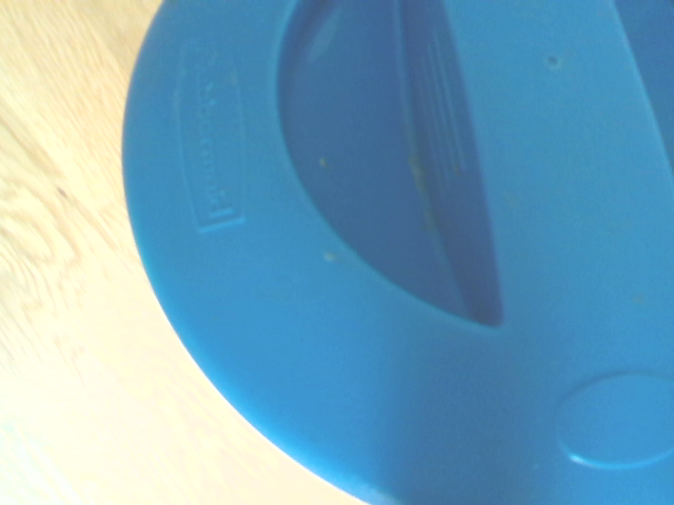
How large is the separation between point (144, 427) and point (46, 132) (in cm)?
19.3

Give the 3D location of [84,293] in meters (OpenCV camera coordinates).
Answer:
(-0.140, 0.026, 0.355)

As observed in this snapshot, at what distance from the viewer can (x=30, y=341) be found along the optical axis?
35.7cm

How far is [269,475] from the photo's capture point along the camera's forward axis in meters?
0.45

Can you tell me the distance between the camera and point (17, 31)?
11.63 inches

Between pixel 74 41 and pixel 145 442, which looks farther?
pixel 145 442

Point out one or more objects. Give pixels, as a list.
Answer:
- lid (400, 254)

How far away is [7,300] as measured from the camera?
1.128ft

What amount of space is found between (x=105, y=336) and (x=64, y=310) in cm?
2.7

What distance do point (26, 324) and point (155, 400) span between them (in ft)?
0.29

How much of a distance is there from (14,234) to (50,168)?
1.57 inches

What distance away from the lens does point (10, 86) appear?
30.3 cm

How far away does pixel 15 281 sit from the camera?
34.1 centimetres

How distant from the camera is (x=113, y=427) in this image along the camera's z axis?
0.40 meters

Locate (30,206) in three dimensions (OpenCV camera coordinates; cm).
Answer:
(-15.6, -2.0, 32.7)

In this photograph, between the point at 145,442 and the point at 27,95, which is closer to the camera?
the point at 27,95

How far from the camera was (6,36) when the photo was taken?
295 millimetres
